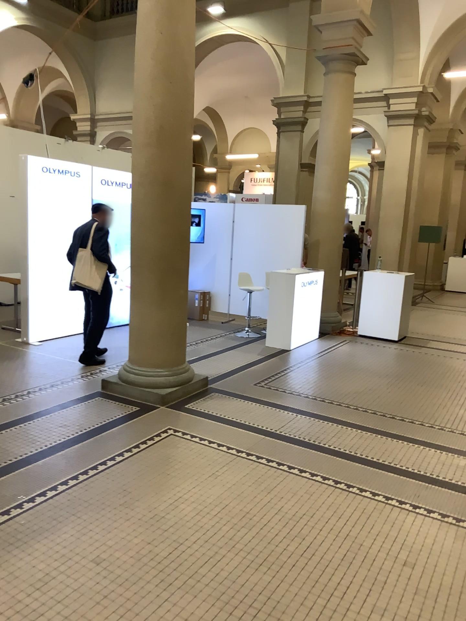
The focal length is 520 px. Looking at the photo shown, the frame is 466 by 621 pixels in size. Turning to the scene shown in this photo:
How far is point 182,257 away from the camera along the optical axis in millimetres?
4570

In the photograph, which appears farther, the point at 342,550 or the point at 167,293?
the point at 167,293

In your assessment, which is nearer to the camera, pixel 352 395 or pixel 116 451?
pixel 116 451

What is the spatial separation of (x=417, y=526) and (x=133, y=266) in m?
2.94

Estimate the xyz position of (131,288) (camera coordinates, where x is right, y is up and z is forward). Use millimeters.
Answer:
(-901, 175, 4535)

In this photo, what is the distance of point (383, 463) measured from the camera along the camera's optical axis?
3576 millimetres

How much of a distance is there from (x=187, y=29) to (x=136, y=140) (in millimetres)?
1030

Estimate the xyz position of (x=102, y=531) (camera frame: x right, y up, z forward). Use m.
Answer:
(-0.67, -1.13, 2.63)

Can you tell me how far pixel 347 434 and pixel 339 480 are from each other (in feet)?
2.58

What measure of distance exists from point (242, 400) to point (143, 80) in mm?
2841

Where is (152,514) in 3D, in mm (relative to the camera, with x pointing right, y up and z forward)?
(-439, -1114, 2805)

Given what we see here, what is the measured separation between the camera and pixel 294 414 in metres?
4.40

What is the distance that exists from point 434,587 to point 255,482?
3.85ft

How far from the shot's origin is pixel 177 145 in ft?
14.4

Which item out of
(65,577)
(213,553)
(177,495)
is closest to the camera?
(65,577)

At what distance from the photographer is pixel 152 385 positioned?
14.9 ft

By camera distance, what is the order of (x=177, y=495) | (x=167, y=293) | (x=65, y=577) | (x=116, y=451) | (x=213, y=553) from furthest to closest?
(x=167, y=293), (x=116, y=451), (x=177, y=495), (x=213, y=553), (x=65, y=577)

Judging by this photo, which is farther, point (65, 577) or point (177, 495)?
point (177, 495)

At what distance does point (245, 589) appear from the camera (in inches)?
89.5

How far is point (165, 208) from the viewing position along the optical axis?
14.5 feet

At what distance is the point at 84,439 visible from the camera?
370 centimetres

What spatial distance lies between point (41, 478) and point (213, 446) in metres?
1.17

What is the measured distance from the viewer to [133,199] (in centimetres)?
438
